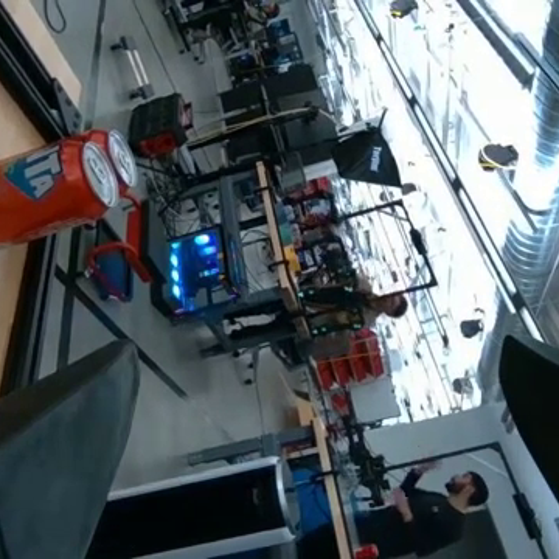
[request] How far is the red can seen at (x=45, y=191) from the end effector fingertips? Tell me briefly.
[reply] From the fingertips, the distance to the red can seen at (x=45, y=191) comes to 34.0 centimeters.
